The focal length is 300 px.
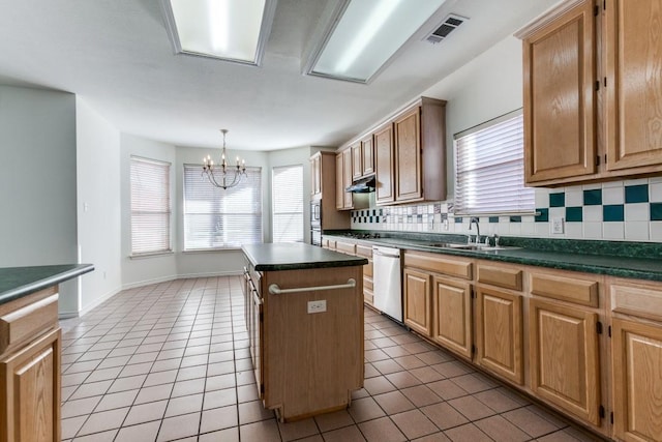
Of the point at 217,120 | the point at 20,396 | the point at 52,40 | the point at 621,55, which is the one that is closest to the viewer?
the point at 20,396

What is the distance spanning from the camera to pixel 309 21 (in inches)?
93.9

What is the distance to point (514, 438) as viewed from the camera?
1.62 metres

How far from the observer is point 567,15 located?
182 cm

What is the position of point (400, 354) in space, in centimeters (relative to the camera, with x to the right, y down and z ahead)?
(60, 115, 264)

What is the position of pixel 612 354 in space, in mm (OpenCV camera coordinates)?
(1328, 629, 1437)

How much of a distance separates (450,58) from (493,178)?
121cm

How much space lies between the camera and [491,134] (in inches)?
113

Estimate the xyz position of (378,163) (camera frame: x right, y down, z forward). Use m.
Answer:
(0.65, -0.81, 4.24)

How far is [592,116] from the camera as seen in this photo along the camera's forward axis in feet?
5.66

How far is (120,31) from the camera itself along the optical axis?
2445 millimetres

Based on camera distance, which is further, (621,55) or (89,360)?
(89,360)

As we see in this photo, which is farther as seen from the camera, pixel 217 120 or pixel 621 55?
pixel 217 120

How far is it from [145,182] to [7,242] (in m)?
2.38

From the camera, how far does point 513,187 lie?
2658 mm

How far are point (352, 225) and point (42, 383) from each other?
498 centimetres

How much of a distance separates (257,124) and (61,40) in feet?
8.35

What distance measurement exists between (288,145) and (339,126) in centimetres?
157

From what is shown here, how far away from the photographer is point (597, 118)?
172 cm

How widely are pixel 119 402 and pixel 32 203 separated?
2935mm

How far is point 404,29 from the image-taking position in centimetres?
228

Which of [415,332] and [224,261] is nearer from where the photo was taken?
[415,332]

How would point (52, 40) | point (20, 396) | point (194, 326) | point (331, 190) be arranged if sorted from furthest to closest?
point (331, 190), point (194, 326), point (52, 40), point (20, 396)
